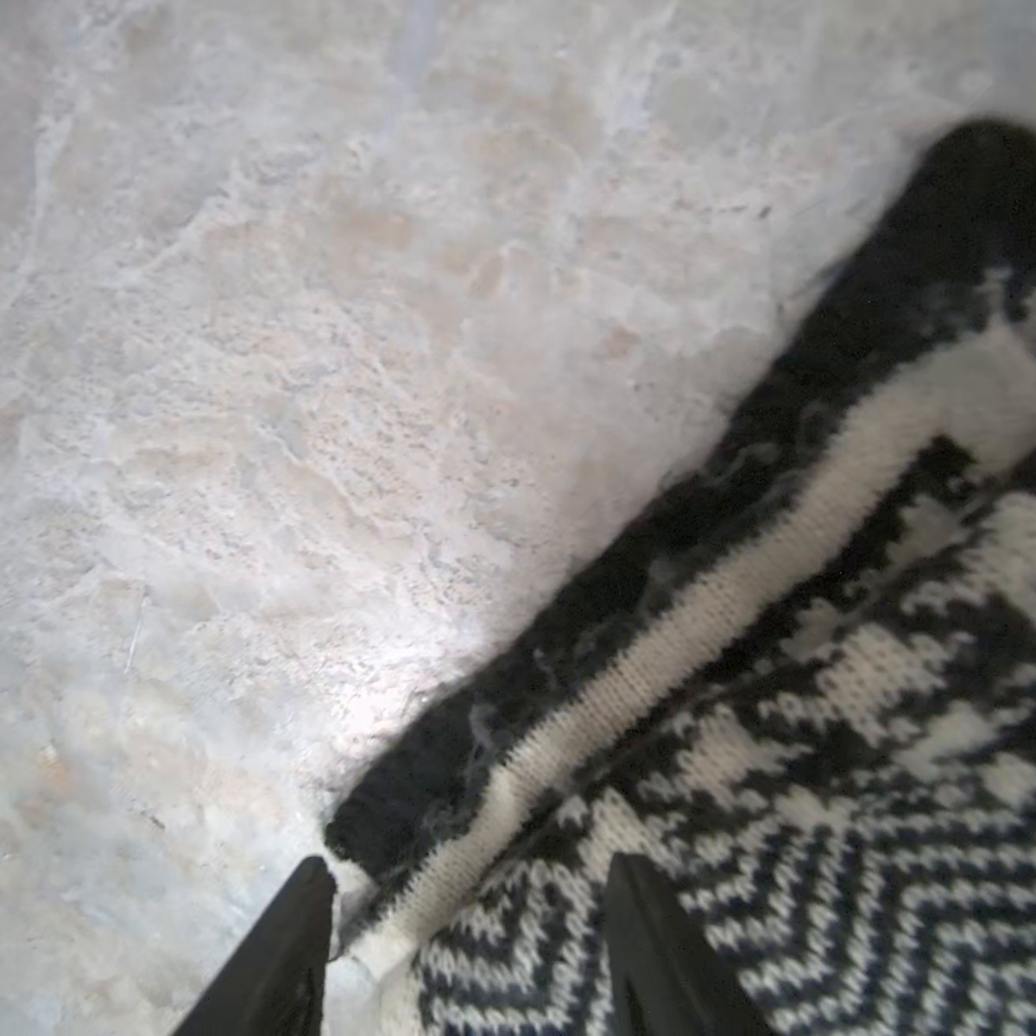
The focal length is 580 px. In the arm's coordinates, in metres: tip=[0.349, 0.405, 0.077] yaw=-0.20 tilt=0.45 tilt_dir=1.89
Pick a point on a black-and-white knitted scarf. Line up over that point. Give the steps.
Black-and-white knitted scarf: at (923, 681)
Where the gripper would land: (521, 757)
Gap right in the image ~ 0.072 m
Gap up in the image ~ 0.026 m
Image right, in the arm's axes = (cos(yaw), sin(yaw)) = (cos(-0.20), sin(-0.20)) = (0.980, -0.199)
Image up, in the arm's axes = (-sin(yaw), cos(yaw)) = (0.199, 0.980)
Move = gap right * image right + gap up * image up = 0.072 * (0.980, -0.199) + 0.026 * (0.199, 0.980) = (0.076, 0.011) m
New position = tip + move = (0.349, 0.405) + (0.076, 0.011) = (0.425, 0.416) m
Length of the move = sqrt(0.076**2 + 0.011**2) = 0.077 m
Already lined up (within 0.02 m)? 0.077 >= 0.02, so no
